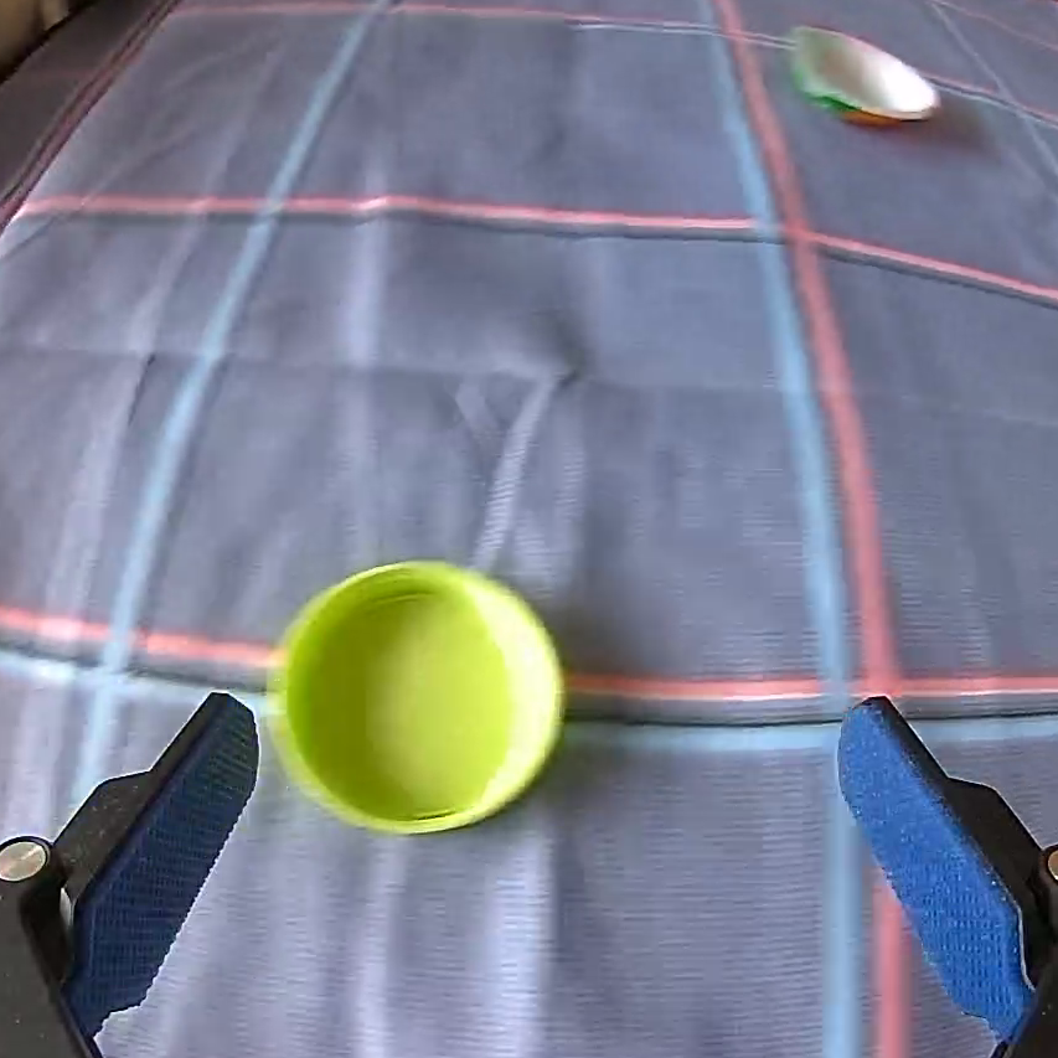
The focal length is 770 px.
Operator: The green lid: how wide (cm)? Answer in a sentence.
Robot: The estimated width of the green lid is 6.0 centimeters.
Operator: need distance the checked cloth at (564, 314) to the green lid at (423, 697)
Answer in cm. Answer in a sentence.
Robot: The distance separating the checked cloth and the green lid is roughly 11.3 centimeters.
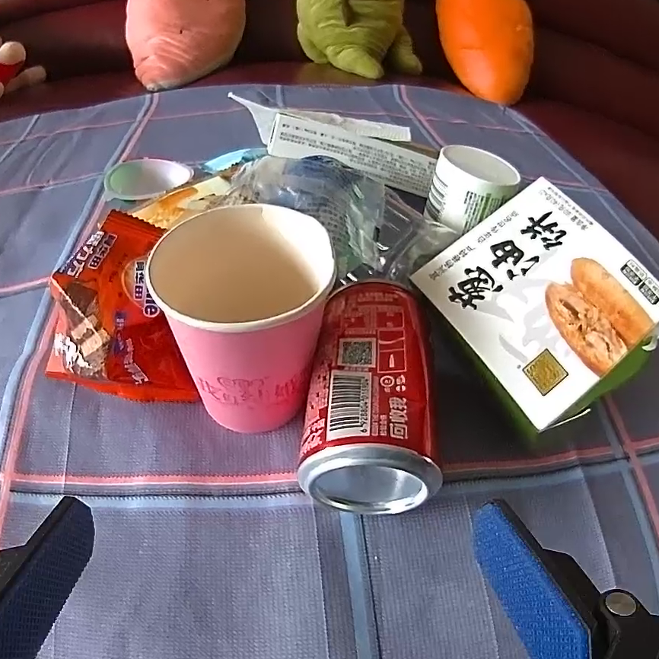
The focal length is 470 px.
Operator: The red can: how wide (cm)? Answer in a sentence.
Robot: The estimated width of the red can is 4.9 centimeters.
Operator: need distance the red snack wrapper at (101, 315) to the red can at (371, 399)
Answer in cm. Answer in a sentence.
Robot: The distance separating the red snack wrapper and the red can is roughly 12.0 centimeters.
